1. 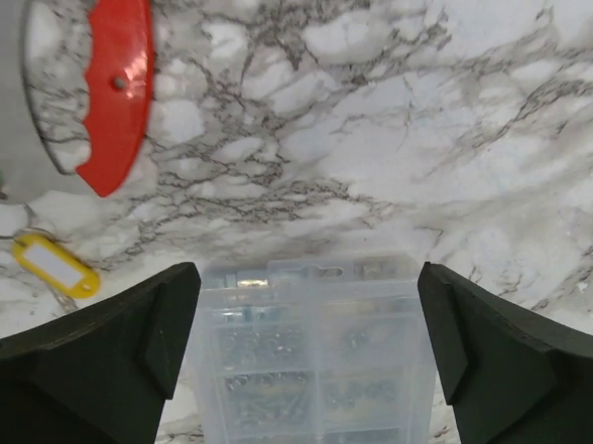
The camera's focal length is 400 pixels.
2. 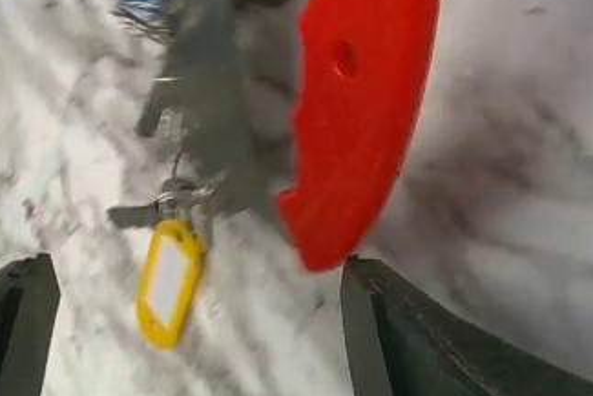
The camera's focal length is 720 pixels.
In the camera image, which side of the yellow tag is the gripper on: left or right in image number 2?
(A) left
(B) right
B
